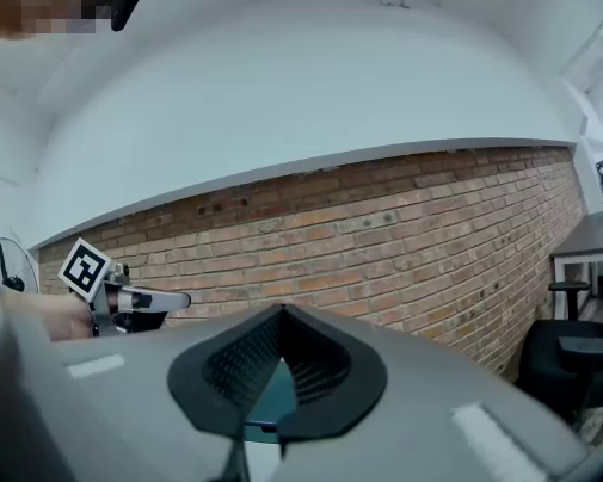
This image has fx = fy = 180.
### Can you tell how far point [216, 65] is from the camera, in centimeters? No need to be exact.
Measured from the camera, point [216, 65] is 60 cm away.

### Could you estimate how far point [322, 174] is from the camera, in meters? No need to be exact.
From the viewpoint of this photo, point [322, 174] is 0.67 m away.

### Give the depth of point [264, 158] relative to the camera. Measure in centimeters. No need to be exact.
Point [264, 158] is at a depth of 54 cm.

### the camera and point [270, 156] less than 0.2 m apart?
no

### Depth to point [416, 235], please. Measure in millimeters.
The camera is separated from point [416, 235] by 645 mm.

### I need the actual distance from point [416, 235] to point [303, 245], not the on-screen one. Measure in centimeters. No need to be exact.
distance from point [416, 235] to point [303, 245] is roughly 43 cm

